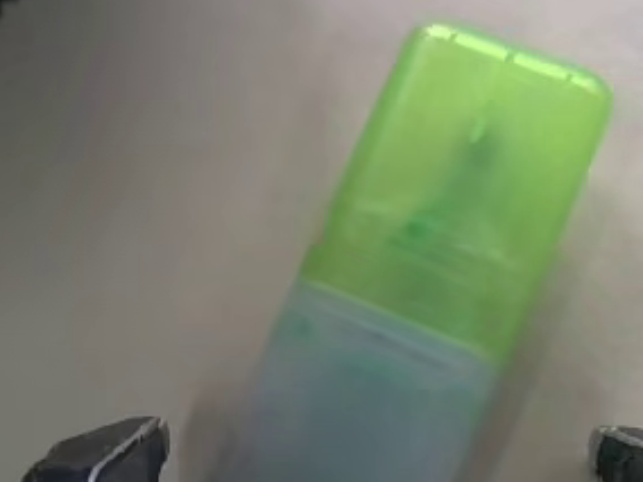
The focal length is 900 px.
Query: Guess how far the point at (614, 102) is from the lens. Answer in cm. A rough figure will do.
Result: 11 cm.
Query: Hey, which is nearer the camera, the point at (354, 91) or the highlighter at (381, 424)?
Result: The highlighter at (381, 424).
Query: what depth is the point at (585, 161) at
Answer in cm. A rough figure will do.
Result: 10 cm.
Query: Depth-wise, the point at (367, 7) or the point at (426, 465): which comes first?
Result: The point at (426, 465).
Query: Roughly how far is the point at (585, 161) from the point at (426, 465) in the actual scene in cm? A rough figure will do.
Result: 4 cm.
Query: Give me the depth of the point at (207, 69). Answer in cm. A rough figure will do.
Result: 12 cm.
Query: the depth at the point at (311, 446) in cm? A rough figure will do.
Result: 10 cm.
